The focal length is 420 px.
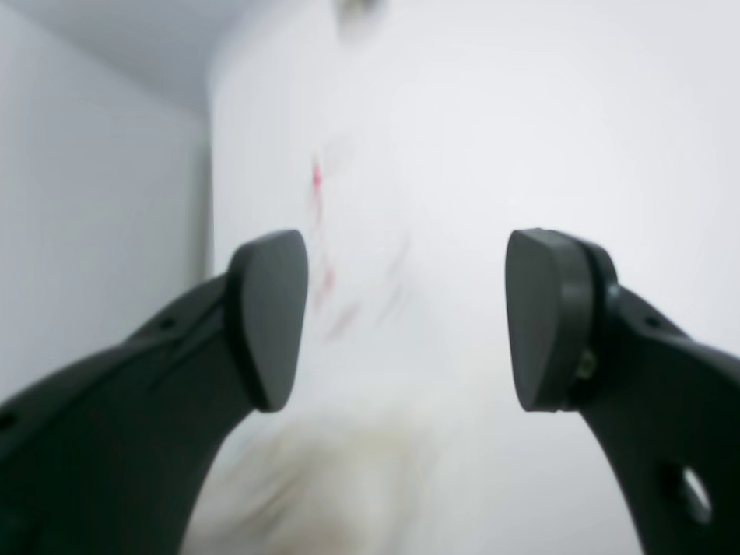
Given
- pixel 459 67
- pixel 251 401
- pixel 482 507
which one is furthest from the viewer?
pixel 459 67

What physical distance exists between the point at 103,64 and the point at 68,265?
0.293 metres

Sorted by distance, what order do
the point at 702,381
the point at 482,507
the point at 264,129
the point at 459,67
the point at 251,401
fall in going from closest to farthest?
1. the point at 702,381
2. the point at 251,401
3. the point at 482,507
4. the point at 459,67
5. the point at 264,129

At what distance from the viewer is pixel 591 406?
8.2 centimetres

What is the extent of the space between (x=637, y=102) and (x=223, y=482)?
431 mm

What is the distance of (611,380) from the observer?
0.247ft

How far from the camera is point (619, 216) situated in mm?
246

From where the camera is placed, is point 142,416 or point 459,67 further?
point 459,67

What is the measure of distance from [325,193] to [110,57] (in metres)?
0.448

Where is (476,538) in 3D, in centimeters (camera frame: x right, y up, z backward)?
(6.3, -15.4, -24.2)

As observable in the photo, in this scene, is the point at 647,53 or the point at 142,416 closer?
the point at 142,416

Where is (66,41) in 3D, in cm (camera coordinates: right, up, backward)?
(-39.8, 31.2, -60.4)

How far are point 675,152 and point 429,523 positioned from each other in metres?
0.274

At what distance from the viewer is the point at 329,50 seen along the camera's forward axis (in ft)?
1.611

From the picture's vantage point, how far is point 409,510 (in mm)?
271

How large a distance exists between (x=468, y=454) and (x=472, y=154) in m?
0.220

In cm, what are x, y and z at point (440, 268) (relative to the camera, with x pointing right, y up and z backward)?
(5.3, 0.6, -31.4)

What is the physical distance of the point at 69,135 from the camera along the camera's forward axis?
0.583m

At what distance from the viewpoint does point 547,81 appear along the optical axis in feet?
0.996

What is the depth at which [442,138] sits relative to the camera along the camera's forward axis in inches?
13.78

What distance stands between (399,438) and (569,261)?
0.797ft

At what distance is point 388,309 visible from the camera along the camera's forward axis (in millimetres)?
330
